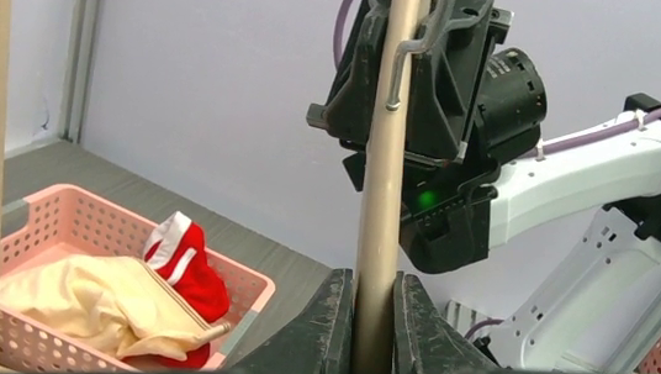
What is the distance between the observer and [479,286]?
2.853 ft

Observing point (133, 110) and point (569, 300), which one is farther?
point (133, 110)

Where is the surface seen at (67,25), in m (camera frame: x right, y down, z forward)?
(-0.415, -0.254, 0.895)

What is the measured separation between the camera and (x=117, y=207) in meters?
0.67

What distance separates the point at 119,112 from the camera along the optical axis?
961 millimetres

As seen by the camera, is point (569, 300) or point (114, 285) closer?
point (569, 300)

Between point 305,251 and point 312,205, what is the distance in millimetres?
85

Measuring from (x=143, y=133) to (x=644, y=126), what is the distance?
791 millimetres

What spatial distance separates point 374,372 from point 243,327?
0.46 meters

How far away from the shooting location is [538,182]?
39.0 cm

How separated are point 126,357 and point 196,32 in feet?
1.75

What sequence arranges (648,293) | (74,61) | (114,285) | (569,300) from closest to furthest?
(569,300), (114,285), (648,293), (74,61)

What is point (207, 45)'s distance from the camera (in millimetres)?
875

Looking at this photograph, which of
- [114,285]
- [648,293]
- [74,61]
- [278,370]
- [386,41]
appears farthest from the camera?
[74,61]

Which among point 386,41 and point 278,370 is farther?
point 386,41

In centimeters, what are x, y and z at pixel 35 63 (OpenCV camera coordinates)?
(-44.9, -18.7, 86.3)

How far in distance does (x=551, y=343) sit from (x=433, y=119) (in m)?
0.39

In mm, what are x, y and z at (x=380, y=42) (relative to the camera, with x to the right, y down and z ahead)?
(18, -49, 186)

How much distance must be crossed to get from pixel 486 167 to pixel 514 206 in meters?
0.05

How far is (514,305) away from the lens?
85.9cm

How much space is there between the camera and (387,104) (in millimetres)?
156

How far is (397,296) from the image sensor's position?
119 millimetres

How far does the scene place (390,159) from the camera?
14.7cm
